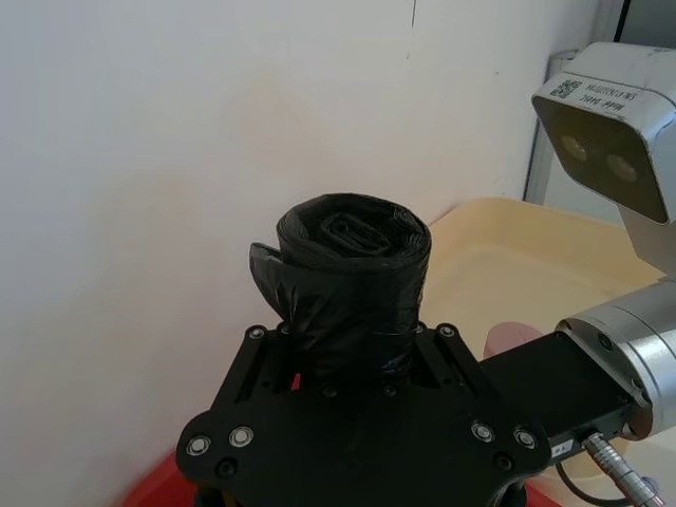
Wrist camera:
**Along the viewing direction, how far away is pixel 158,228? No need to be exact.**
About 9 inches.

**Please report the distance between the lens and pixel 155,198. No need to be exact.**
About 9 inches.

**Give me the depth of pixel 82,286. No need to be exact.**
About 8 inches.

**Estimate how far from the lens pixel 57,75 is. No need to be exact.**
About 7 inches.

